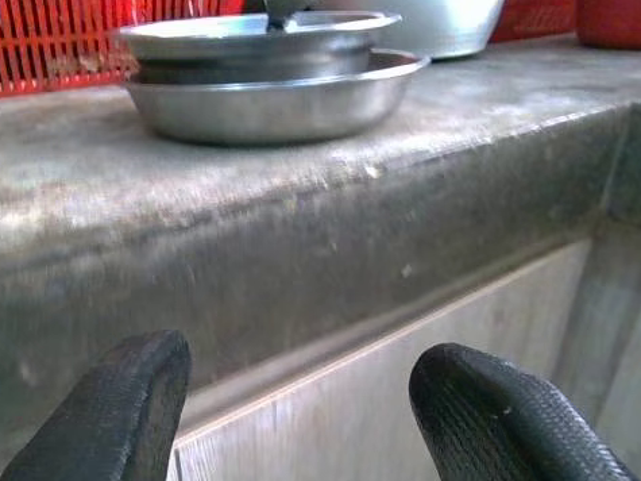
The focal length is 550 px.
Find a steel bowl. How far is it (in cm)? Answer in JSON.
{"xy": [270, 112], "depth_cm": 24.2}
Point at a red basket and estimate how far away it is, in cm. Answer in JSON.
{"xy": [0, 38], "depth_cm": 42.2}
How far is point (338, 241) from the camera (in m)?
0.234
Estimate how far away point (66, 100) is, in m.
0.414
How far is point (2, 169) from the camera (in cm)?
25.2
